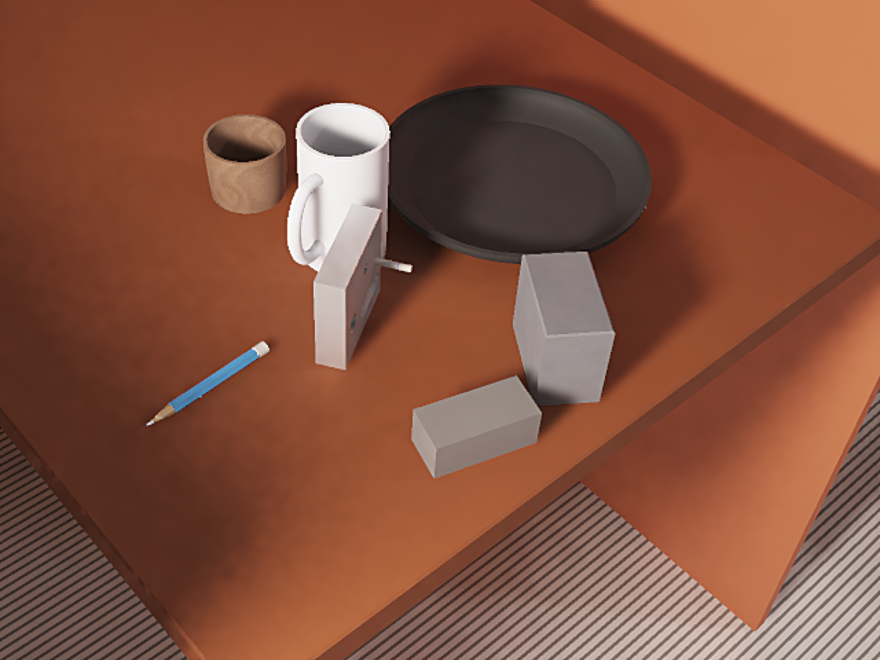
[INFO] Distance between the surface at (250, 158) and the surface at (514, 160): 22.5 cm
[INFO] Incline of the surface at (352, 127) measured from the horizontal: 90 degrees
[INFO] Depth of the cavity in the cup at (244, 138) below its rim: 4.7 cm
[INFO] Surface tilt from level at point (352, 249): 0 degrees
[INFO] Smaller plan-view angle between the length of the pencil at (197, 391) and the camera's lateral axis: 47 degrees
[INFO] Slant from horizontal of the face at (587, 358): 90 degrees
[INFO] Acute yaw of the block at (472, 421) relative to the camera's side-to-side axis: 25 degrees
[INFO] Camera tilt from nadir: 44 degrees
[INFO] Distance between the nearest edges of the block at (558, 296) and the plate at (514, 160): 4.3 cm
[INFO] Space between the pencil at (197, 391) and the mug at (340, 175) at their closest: 6.6 cm
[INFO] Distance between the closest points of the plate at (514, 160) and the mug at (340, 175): 1.1 cm
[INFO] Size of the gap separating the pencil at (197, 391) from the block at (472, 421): 12.8 cm
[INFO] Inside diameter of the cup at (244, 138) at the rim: 6.0 cm
